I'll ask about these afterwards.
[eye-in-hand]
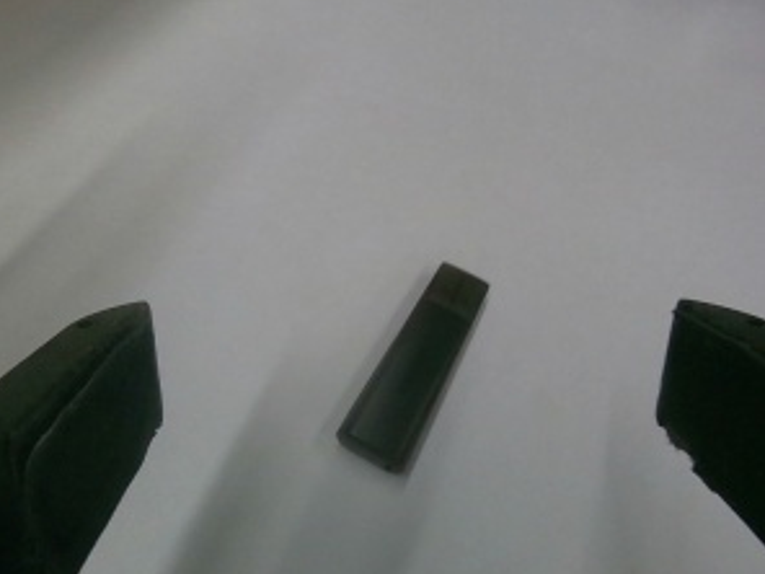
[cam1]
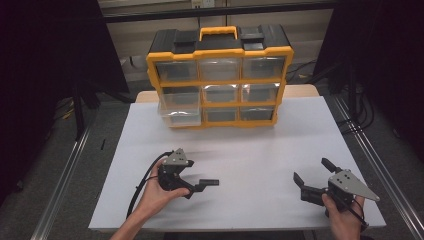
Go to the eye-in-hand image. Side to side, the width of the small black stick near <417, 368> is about 1.8 cm.
